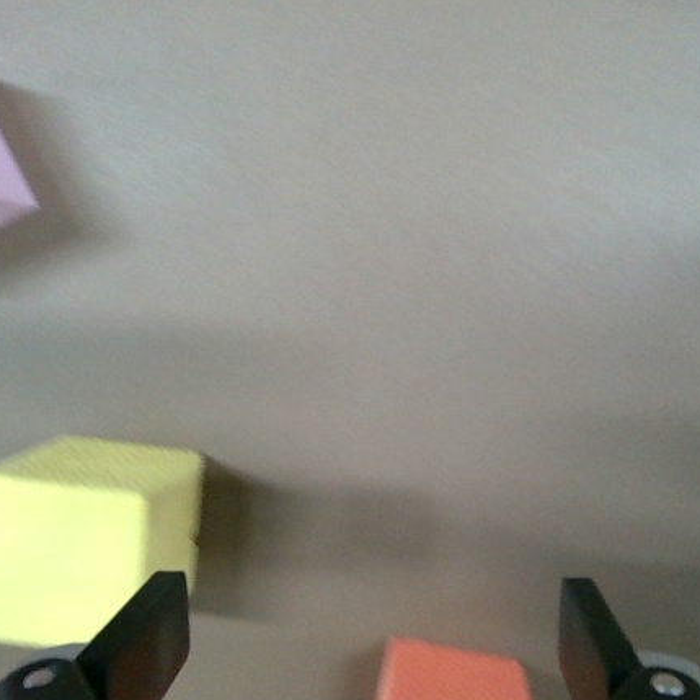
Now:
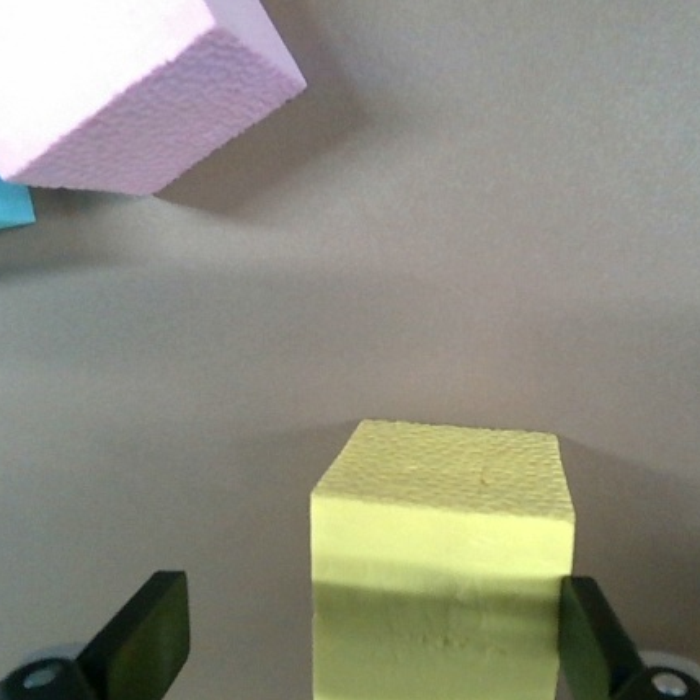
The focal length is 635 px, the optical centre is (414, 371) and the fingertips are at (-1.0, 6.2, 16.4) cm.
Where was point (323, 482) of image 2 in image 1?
out of view
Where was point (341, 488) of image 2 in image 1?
[3, 471]
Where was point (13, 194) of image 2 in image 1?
out of view
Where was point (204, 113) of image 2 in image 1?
out of view
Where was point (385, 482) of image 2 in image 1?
[40, 469]
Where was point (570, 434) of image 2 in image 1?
[216, 456]
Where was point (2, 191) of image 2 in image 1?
out of view
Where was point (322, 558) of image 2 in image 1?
out of view
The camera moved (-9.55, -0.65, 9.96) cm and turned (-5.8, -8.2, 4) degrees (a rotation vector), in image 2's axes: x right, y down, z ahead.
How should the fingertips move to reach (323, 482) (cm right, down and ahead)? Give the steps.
Same point in image 1: out of view, so can't triangulate
Depth ~ 14.9 cm
Right of the camera = (x - centre x) * depth / focal length = (323 - 414) * 14.9 / 635 = -2.1 cm
Down from the camera = (y - centre y) * depth / focal length = (482 - 371) * 14.9 / 635 = 2.6 cm
From the fingertips = (right, down, depth) - fingertips = (-2.1, 2.6, 14.9) - (-1.0, 6.2, 16.4) = (-1.1, -3.6, -1.5) cm
If I closed now, would that point be between the fingertips? no
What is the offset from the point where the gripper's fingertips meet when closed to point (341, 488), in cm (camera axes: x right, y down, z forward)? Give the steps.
Same point in image 1: (3, 471)
Lens distortion: small
With the camera's turn undone = (3, 471) rotated by (5.8, 8.2, -4) degrees = (131, 424)
Disparity in x = 131 - 341 = -210 px
Pixels from centre = 131 - 414 = -283 px
Depth = (focal length * move right - pixels from centre * move ahead) / disparity = (635 * (-9.55) - (-283) * 9.96) / (-210) = (-6064.25 - (-2818.68)) / (-210) = -3245.57 / (-210) = 15.5 cm
Right of the camera = (x - centre x) * depth / focal length = (341 - 414) * 15.5 / 635 = -1.8 cm
Down from the camera = (y - centre y) * depth / focal length = (488 - 371) * 15.5 / 635 = 2.9 cm
From the fingertips = (right, down, depth) - fingertips = (-1.8, 2.9, 15.5) - (-1.0, 6.2, 16.4) = (-0.8, -3.3, -0.9) cm
If I closed now, would that point be between the fingertips? no
